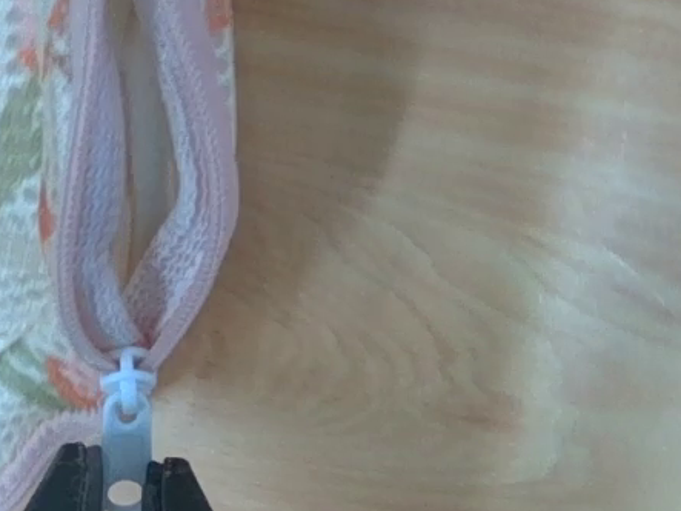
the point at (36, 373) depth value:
0.14 metres
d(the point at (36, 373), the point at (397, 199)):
0.06 metres
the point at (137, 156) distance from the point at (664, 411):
0.09 metres
